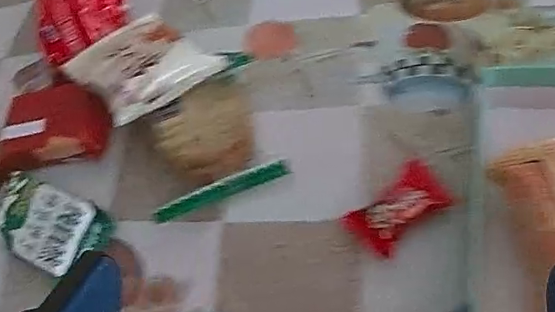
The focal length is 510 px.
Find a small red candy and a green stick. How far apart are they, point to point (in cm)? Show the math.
Small red candy: pixel (398, 208), depth ≈ 21.1 cm
Green stick: pixel (223, 191), depth ≈ 23.6 cm
Offset in the image plane ≈ 7.9 cm
Depth offset = 23.6 − 21.1 = 2.5 cm
Straight-line distance = √(offset in the image plane² + depth offset²) = √(7.9² + 2.5²) = 8.3 cm
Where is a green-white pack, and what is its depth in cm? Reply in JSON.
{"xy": [51, 224], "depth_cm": 22.1}
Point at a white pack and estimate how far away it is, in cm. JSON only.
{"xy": [147, 68], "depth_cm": 23.8}
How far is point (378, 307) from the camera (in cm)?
20.4
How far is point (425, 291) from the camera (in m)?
0.205
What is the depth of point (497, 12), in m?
0.282
